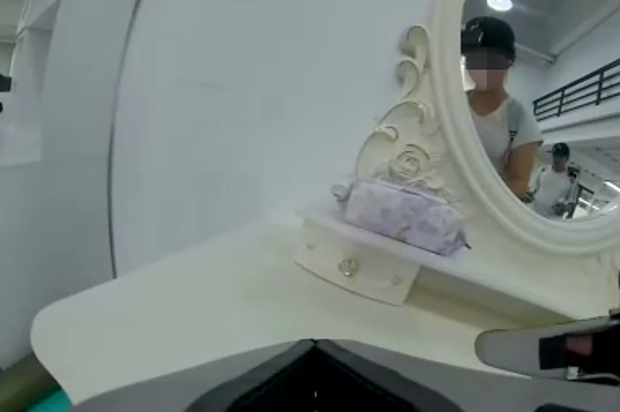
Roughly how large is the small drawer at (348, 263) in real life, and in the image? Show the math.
Real size ~ 16.1 cm
Opposite edges: (300, 245), (409, 287)
Size in pixels = sqrt((409 - 300)**2 + (287 - 245)**2) = 117 px
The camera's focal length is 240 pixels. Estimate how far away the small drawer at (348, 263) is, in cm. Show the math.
Depth = focal length * real size / size in pixels = 240 * 16.1 / 117 = 33.0 cm
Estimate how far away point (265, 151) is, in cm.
49.1
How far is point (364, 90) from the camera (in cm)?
39.0
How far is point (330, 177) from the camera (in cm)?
45.2
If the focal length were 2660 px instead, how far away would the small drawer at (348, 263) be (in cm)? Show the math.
Depth = focal length * real size / size in pixels = 2660 * 16.1 / 117 = 366.0 cm
